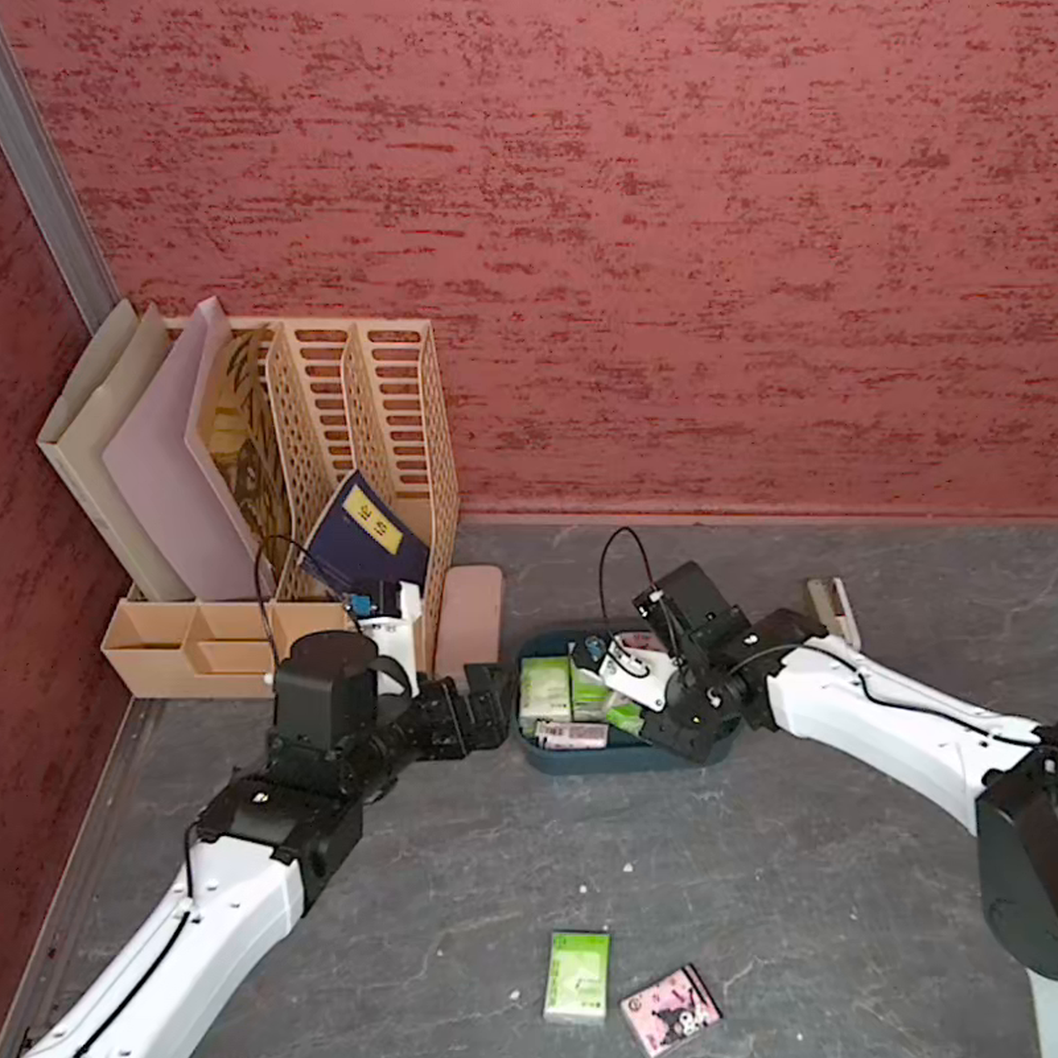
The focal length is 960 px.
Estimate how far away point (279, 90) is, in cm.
85.8
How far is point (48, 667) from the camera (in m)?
0.951
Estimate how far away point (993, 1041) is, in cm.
83.7
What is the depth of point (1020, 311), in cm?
104.1
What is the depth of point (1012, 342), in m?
1.067
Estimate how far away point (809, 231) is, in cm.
96.4
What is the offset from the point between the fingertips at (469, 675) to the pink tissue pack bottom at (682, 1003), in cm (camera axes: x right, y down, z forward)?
18.4, 28.3, -0.2
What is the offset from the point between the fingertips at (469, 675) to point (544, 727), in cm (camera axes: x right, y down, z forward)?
5.4, 6.3, 14.7
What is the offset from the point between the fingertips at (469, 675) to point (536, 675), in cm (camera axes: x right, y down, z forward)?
4.4, 1.2, 17.1
